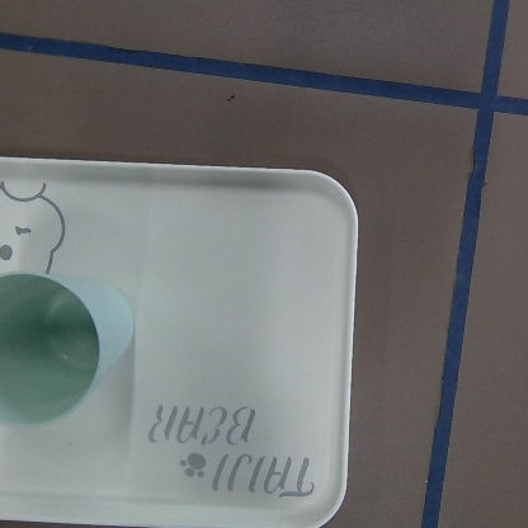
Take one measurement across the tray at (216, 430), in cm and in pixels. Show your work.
True span ≈ 22.3 cm
Edge pixels: (119, 524), (135, 164)
Apparent span = sqrt((135 - 119)^2 + (524 - 164)^2) = 360 px
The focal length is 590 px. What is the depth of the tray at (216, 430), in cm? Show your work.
Distance = focal length * true span / apparent span = 590 * 22.3 / 360 = 36.5 cm
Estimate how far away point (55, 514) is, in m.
0.361
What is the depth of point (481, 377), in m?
0.368
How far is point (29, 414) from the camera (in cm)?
29.4
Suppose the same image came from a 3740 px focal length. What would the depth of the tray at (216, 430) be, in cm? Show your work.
Distance = focal length * true span / apparent span = 3740 * 22.3 / 360 = 231.7 cm
